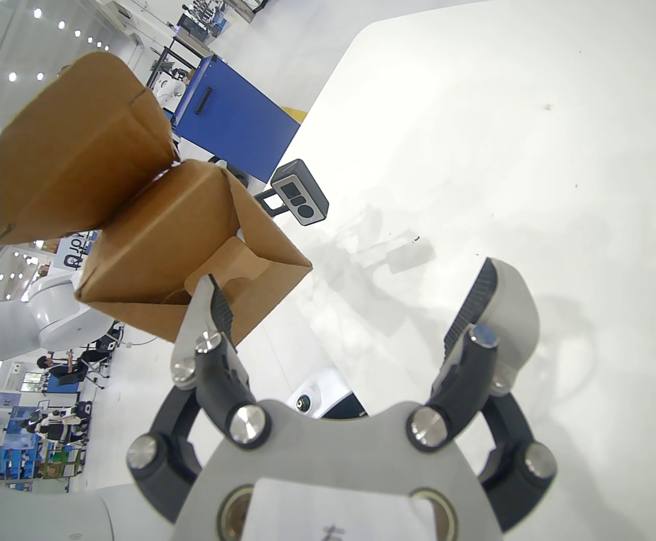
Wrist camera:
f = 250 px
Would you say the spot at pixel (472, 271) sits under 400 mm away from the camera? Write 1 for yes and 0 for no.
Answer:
1
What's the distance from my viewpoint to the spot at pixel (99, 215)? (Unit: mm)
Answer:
122 mm
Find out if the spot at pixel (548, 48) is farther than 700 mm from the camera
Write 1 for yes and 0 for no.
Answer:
0
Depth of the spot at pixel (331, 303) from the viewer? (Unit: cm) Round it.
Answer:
39 cm
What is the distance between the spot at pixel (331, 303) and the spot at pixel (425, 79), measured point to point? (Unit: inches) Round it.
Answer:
16 in
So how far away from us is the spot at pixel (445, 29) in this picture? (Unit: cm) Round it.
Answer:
41 cm
